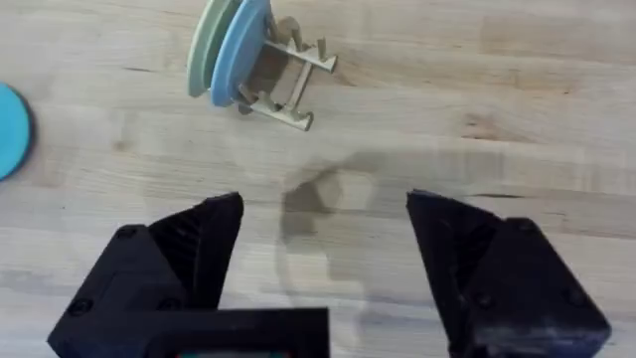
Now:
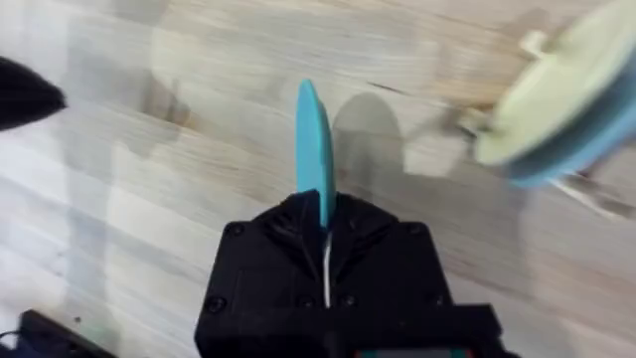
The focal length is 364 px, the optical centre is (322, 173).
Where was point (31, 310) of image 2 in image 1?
out of view
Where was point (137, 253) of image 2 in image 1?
out of view
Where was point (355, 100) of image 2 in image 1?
[116, 84]
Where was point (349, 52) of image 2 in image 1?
[104, 47]
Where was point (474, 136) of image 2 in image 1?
hidden
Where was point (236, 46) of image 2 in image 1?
[1, 56]
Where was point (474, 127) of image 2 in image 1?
hidden
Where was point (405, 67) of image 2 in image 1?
[150, 51]
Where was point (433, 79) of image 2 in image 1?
[173, 57]
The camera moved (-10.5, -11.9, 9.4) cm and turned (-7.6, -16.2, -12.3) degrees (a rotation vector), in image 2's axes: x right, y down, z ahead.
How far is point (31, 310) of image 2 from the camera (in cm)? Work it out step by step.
Match in image 1: out of view, so can't triangulate
Depth ≈ 46.7 cm
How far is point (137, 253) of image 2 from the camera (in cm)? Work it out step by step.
Match in image 1: out of view, so can't triangulate
Depth ≈ 40.9 cm
